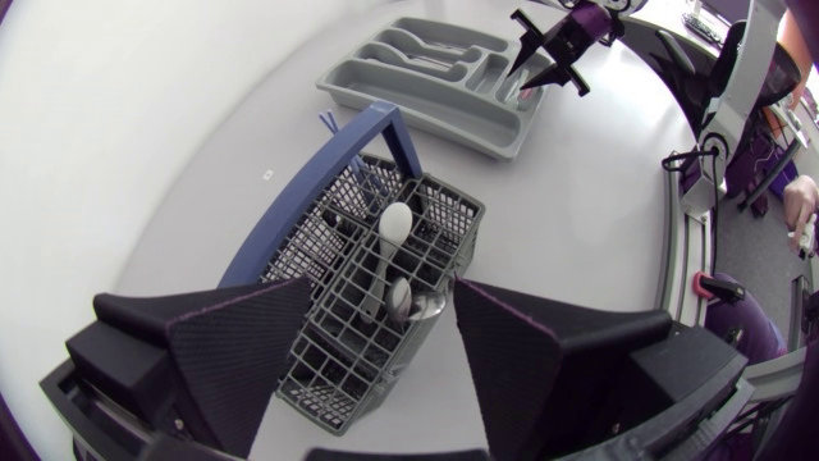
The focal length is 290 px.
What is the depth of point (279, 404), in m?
0.279
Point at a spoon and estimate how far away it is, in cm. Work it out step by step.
Position in the image: (397, 217)
Endpoints: (365, 313), (402, 203)
Size in the image = √((402 − 365)² + (313 − 203)²) = 116 px
Real size ≈ 9.0 cm
Depth = focal length × real size / size in the image = 290 × 9.0 / 116 = 22.5 cm
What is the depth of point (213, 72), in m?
0.517
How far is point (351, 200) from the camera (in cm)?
26.1
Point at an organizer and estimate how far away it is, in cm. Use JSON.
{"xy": [430, 65], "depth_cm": 48.6}
